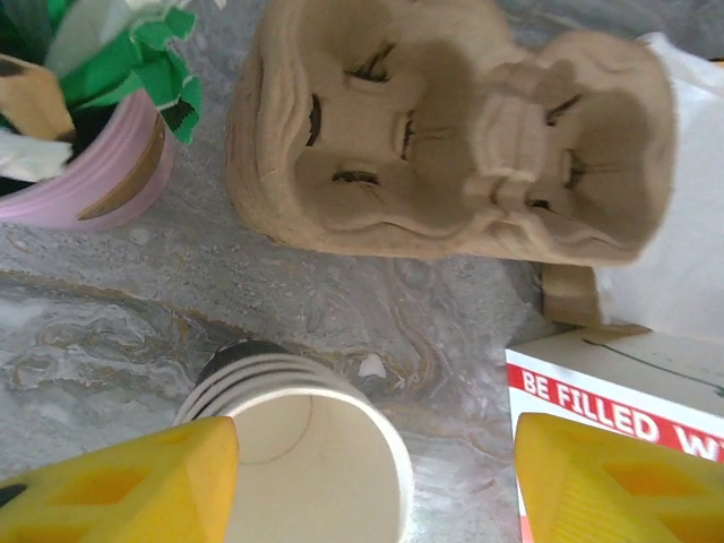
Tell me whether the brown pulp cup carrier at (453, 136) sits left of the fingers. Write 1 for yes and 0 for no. 0
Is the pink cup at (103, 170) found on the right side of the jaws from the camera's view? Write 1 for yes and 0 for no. 0
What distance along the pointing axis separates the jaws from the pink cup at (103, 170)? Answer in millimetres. The pink cup at (103, 170) is 74 mm ahead.
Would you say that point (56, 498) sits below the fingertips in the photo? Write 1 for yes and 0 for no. 1.
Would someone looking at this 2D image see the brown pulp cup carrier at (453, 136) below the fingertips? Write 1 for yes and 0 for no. 0.
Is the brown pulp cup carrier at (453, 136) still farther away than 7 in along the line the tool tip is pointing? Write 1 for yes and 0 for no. 0
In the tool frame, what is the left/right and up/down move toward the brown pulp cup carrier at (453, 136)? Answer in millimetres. You'd move 34 mm right and 42 mm up.
